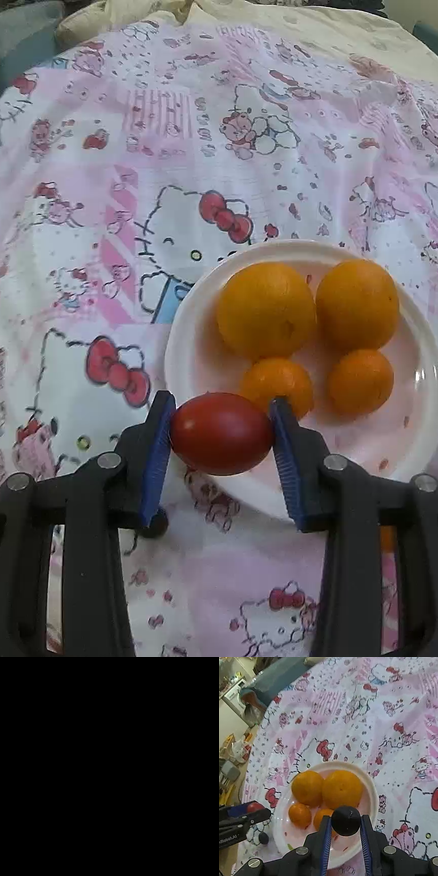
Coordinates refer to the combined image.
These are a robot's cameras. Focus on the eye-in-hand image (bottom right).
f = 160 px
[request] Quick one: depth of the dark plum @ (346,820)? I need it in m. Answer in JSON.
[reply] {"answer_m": 0.112}
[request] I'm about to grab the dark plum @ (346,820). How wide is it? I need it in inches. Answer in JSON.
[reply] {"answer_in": 0.9}
